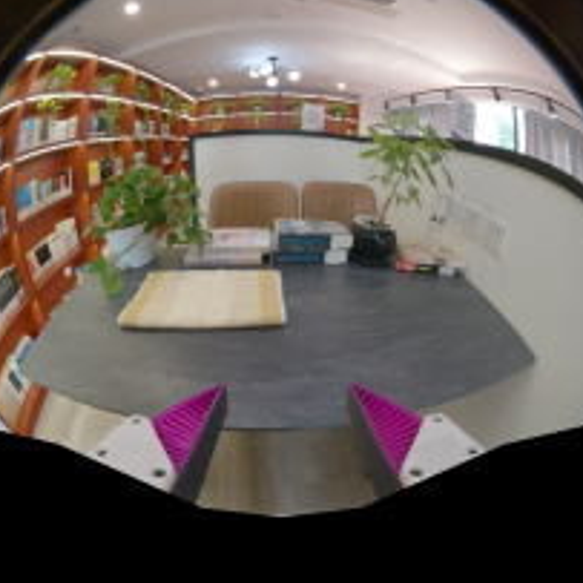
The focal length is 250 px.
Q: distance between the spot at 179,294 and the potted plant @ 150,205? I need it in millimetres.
267
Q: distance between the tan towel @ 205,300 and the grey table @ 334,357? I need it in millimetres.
286
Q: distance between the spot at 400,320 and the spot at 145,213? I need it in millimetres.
676
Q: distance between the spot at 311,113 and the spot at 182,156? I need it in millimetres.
3265
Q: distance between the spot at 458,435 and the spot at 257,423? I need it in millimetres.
271
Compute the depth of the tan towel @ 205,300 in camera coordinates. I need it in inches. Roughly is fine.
20
